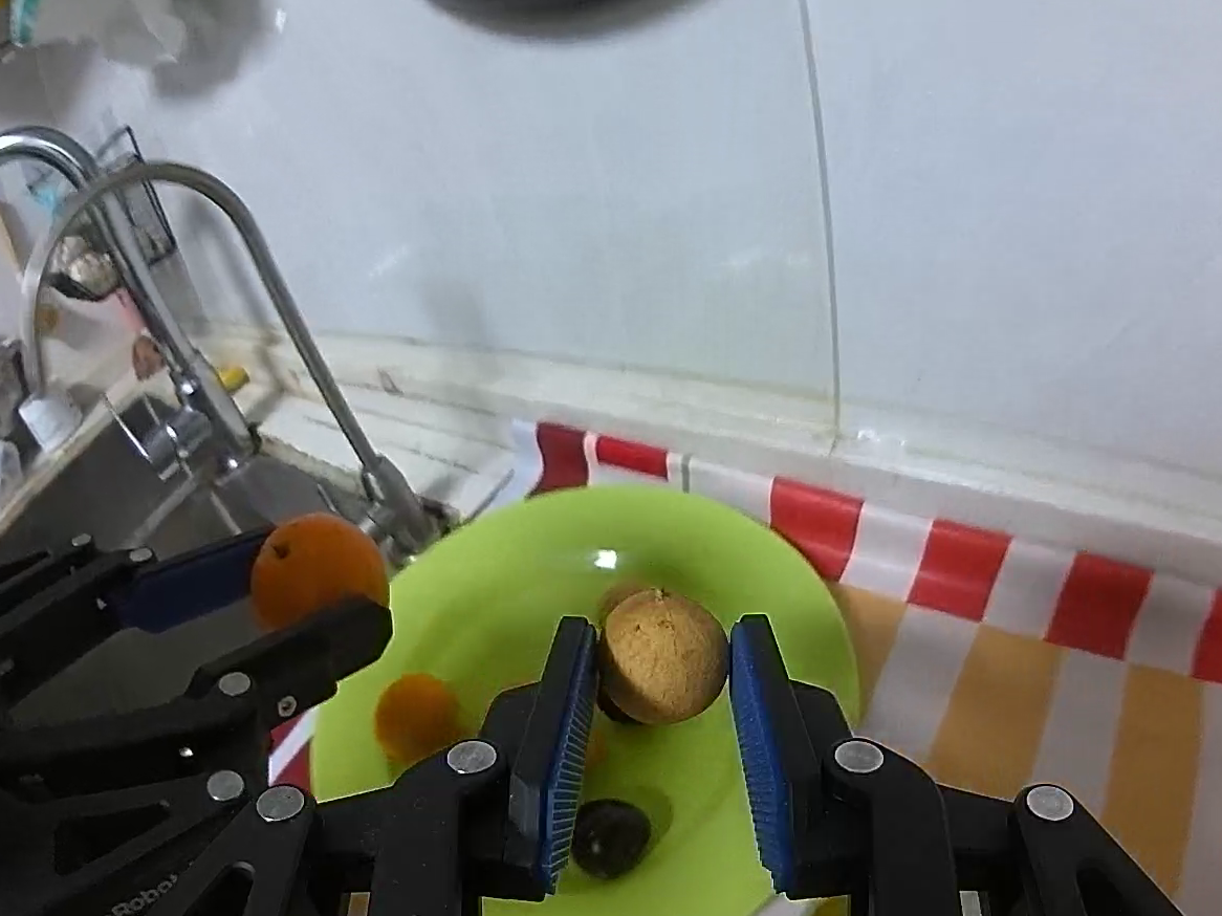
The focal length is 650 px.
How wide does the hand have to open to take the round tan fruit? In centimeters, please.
2.2 cm
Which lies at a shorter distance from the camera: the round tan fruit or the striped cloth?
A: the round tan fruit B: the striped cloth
A
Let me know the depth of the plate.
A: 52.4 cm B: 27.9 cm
B
